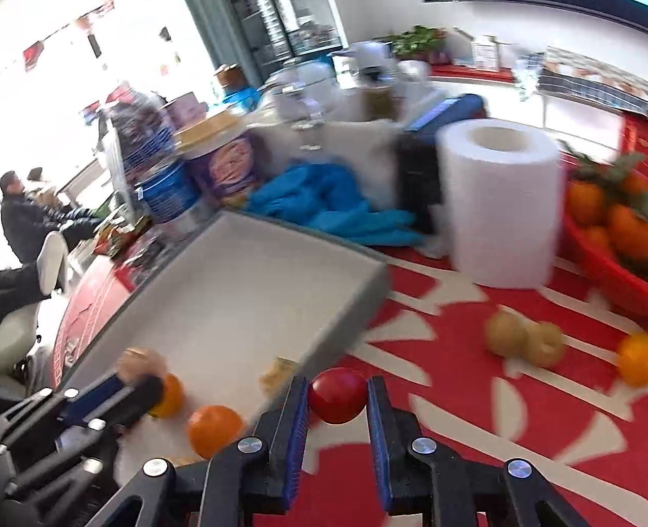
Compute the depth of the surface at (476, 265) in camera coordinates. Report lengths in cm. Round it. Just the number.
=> 20
